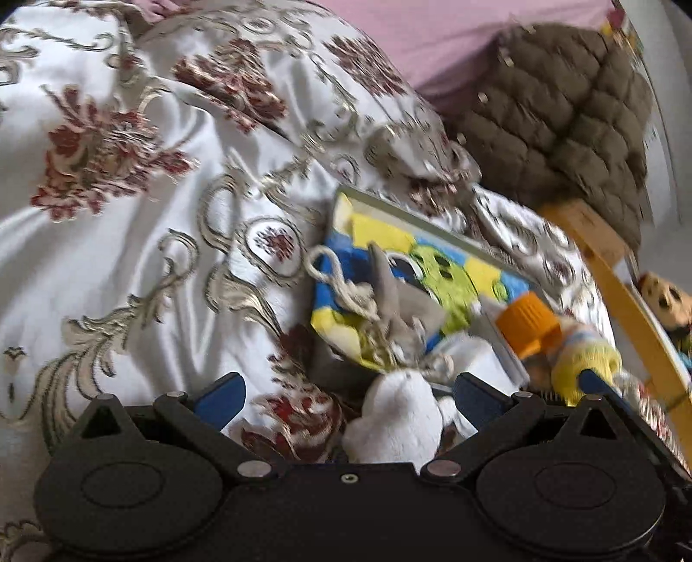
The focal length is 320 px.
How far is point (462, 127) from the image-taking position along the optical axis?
0.718 metres

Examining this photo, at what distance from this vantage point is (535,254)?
558 millimetres

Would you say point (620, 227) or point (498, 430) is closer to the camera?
point (498, 430)

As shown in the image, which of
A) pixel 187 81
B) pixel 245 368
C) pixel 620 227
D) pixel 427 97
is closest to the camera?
pixel 245 368

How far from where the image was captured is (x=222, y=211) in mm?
211

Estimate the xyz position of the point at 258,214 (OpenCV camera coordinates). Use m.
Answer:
(-0.087, -0.078, 0.291)

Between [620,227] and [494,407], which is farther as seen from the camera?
[620,227]

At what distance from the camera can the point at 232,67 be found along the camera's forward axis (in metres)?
0.304

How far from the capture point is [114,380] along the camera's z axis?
0.111 metres

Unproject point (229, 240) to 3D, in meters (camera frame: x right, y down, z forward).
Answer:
(-0.083, -0.039, 0.209)

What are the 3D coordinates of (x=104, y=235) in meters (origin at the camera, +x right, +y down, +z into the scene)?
(-0.139, -0.035, 0.140)

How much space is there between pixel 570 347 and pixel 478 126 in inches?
25.58

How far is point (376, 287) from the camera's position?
0.793 feet

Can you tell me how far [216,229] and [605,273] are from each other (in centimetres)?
68.7

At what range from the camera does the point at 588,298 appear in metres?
0.494

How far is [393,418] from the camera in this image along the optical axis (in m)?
0.166

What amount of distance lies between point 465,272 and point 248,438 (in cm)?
36.9

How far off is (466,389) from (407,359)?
74 mm

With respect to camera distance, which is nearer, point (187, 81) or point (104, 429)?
point (104, 429)

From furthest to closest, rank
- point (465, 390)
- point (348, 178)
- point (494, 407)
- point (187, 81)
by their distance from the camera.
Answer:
point (348, 178) → point (187, 81) → point (465, 390) → point (494, 407)

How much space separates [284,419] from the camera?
0.158 m

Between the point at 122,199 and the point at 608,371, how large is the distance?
412 mm

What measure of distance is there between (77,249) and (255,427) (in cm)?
13.3
